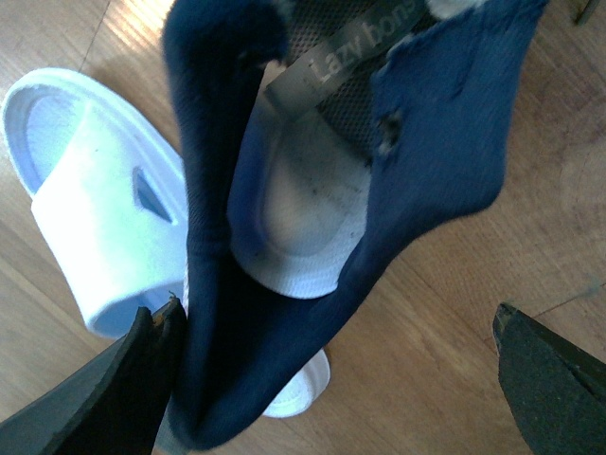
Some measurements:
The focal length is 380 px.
[request] Direction check: does moving the navy collar at <213, 285> to the pale blue slide at <96, 209> mean going left or right in the image?
[reply] Left.
[request] Is the pale blue slide at <96, 209> supposed to come closer to the camera or go farther from the camera to get to the navy collar at <213, 285>?
[reply] Closer.
[request] Quick one: in the image, is the navy collar at <213, 285> down or up from the pale blue slide at <96, 209>?
[reply] Down.
